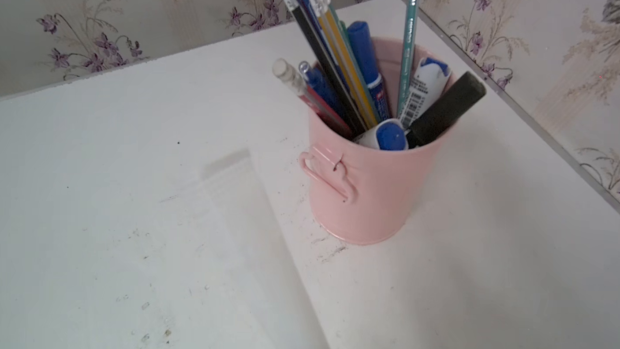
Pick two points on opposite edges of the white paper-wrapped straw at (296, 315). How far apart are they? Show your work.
Physical span: about 3.9 cm
Opposite edges: (265, 329), (314, 308)
Span in pixels = sqrt((314 - 265)^2 + (329 - 308)^2) = 53 px
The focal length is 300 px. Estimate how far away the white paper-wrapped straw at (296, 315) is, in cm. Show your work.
Depth = focal length * physical span / span in pixels = 300 * 3.9 / 53 = 22.1 cm
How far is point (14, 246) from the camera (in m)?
0.240
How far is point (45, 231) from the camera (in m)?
0.247
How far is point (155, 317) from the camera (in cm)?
22.0
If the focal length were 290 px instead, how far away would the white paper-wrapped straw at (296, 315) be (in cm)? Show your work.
Depth = focal length * physical span / span in pixels = 290 * 3.9 / 53 = 21.3 cm
